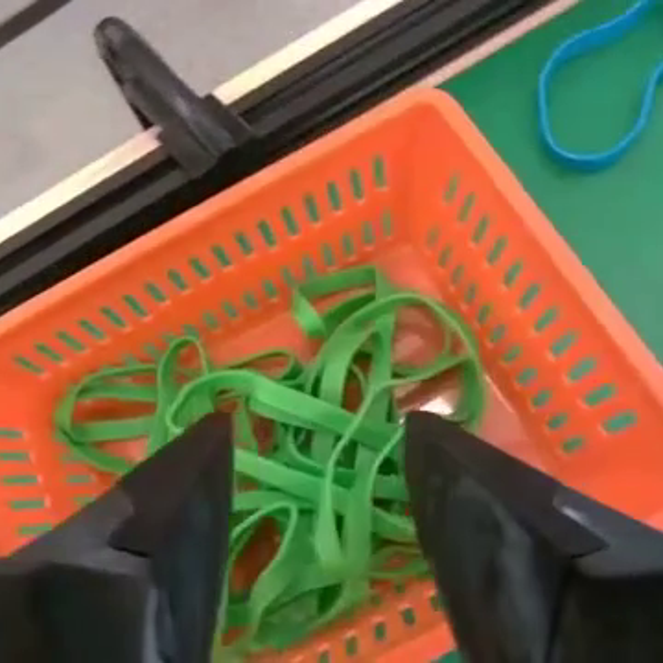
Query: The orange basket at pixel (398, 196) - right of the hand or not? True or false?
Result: True
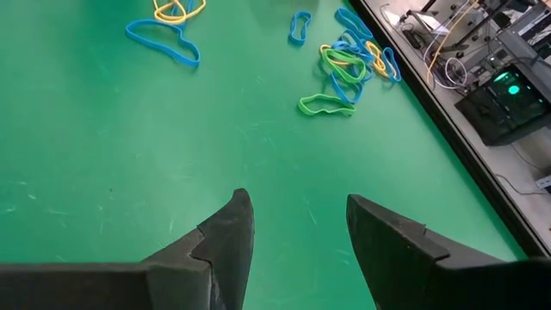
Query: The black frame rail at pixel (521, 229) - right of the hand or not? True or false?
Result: True
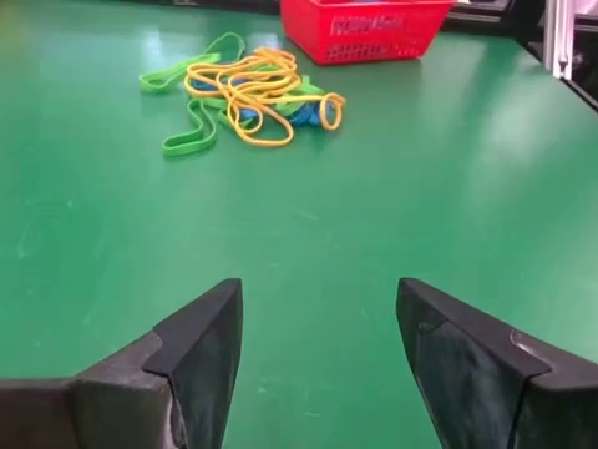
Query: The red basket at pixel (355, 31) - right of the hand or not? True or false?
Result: True
